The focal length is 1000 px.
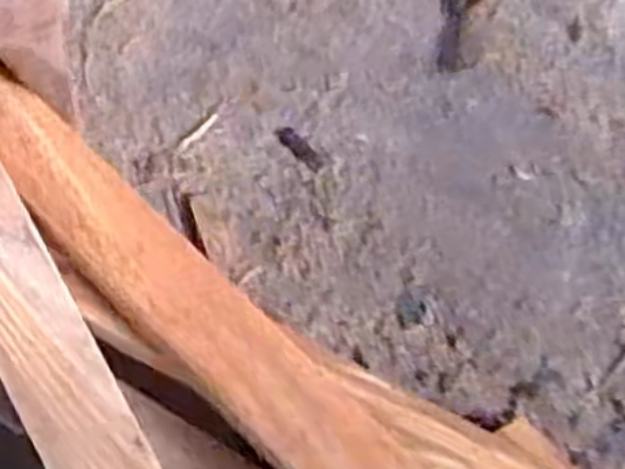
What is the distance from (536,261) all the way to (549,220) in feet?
0.084

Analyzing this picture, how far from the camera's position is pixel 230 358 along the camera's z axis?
1.369ft

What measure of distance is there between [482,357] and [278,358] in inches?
5.61

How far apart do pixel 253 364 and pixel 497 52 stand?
0.260 m

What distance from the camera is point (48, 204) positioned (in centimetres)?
42.7

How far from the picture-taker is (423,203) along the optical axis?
1.829ft

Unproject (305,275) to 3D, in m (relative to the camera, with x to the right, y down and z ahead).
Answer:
(-0.006, 0.022, 0.532)

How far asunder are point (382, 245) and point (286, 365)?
136mm

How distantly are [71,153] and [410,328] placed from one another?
0.197 m

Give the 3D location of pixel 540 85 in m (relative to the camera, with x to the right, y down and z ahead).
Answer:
(0.116, -0.079, 0.593)

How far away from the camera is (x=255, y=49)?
576 mm

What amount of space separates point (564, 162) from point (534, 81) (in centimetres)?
4.8

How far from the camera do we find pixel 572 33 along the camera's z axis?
0.612m

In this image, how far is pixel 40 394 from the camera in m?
0.399

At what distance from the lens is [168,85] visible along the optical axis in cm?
55.7

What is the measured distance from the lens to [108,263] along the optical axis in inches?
16.70

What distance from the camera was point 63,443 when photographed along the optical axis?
39.7 centimetres

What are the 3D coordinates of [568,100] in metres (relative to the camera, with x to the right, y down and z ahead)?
(0.129, -0.070, 0.594)
